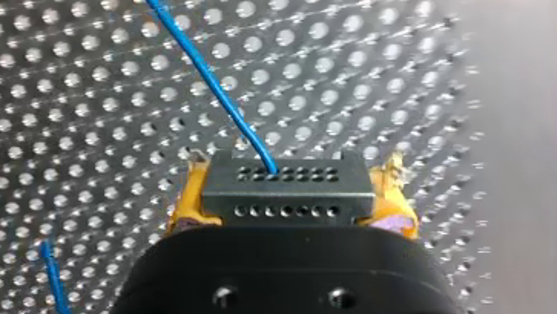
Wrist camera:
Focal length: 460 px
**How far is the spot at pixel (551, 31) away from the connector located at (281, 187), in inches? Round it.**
The Euclidean distance from the spot at pixel (551, 31) to the connector located at (281, 187) measures 9 inches.

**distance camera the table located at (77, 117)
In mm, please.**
Along the camera's viewing axis, the table located at (77, 117) is 309 millimeters out.

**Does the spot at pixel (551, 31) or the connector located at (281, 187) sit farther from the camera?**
Depth comparison of the spot at pixel (551, 31) and the connector located at (281, 187): the farther is the spot at pixel (551, 31).

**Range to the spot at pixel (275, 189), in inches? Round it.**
Seen from the camera, the spot at pixel (275, 189) lies at a depth of 5 inches.

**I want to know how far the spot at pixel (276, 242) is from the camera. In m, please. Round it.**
The estimated depth of the spot at pixel (276, 242) from the camera is 0.09 meters.

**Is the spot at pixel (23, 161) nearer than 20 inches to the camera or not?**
Yes.

